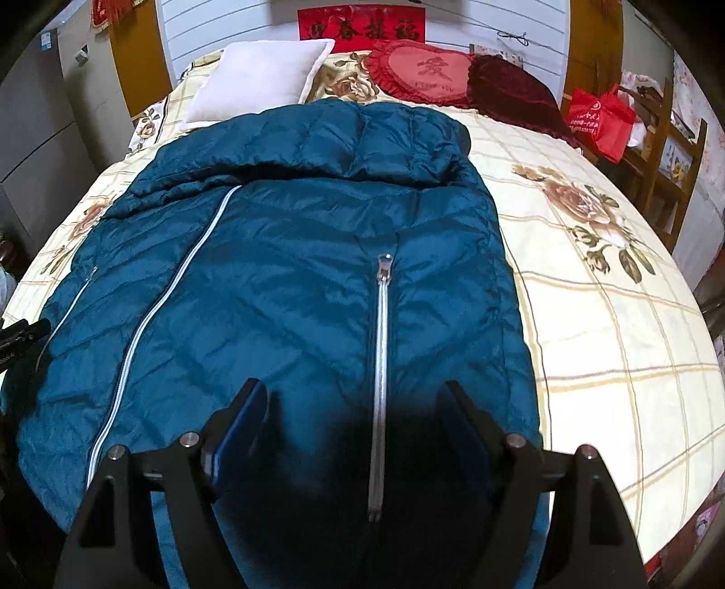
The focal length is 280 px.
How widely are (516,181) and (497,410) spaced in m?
0.348

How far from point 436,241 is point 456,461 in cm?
14.9

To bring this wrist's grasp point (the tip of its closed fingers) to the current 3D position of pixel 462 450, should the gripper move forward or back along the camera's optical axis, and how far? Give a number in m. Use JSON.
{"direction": "back", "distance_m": 0.047}

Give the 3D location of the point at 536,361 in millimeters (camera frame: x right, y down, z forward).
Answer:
(129, 36, 157)

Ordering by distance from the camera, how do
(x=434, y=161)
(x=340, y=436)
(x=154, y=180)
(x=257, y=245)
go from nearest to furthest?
(x=340, y=436)
(x=257, y=245)
(x=434, y=161)
(x=154, y=180)

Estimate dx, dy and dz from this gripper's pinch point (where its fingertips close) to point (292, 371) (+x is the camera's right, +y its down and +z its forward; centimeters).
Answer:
(-3.2, -0.3, 1.5)

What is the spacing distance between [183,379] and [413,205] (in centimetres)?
22.2

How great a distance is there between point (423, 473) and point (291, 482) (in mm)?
62

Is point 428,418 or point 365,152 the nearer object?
point 428,418

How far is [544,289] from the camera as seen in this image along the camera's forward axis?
194 millimetres

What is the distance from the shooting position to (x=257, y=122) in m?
0.294

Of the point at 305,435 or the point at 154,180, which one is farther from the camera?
the point at 154,180

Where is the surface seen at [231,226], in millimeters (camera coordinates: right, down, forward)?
(-110, -78, 234)

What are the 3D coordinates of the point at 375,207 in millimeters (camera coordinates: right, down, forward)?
(22, -88, 227)

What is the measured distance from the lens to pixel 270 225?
0.220 m

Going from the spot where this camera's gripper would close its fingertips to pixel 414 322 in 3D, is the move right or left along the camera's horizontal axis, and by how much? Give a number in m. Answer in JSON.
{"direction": "right", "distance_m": 0.037}

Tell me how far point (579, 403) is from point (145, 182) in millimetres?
543

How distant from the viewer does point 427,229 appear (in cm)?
20.4

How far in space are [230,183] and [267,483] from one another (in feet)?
1.011

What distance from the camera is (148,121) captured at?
0.659 metres

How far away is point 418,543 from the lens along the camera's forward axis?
0.088m

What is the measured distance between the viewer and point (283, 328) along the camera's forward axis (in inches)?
6.30

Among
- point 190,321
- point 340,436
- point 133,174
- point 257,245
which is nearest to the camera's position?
point 340,436

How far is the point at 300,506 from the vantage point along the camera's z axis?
10.3 centimetres

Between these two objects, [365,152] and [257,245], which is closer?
[257,245]

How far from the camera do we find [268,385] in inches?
5.51

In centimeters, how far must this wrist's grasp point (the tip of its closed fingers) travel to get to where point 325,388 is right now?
1.7
